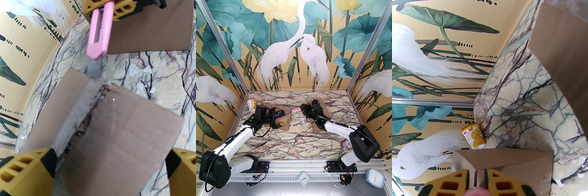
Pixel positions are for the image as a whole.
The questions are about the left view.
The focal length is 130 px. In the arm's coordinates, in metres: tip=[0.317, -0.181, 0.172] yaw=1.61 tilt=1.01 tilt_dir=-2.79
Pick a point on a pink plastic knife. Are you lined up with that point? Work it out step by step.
Pink plastic knife: at (99, 38)
Going straight down, the gripper lands at: (104, 153)
Gap right in the picture: about 0.004 m
Gap up in the picture: about 0.104 m
Picture right, in the arm's axes = (cos(yaw), sin(yaw)) = (cos(1.61), sin(1.61)) = (-0.039, 0.999)
Picture up, in the arm's axes = (-sin(yaw), cos(yaw)) = (-0.999, -0.039)
Move = gap right * picture right + gap up * picture up = 0.004 * (-0.039, 0.999) + 0.104 * (-0.999, -0.039) = (-0.104, 0.000) m
New position = tip + move = (0.317, -0.181) + (-0.104, 0.000) = (0.213, -0.181) m
Length of the move = sqrt((-0.104)^2 + 0.000^2) = 0.104 m
Lined up (within 0.02 m)? 0.104 >= 0.02, so no
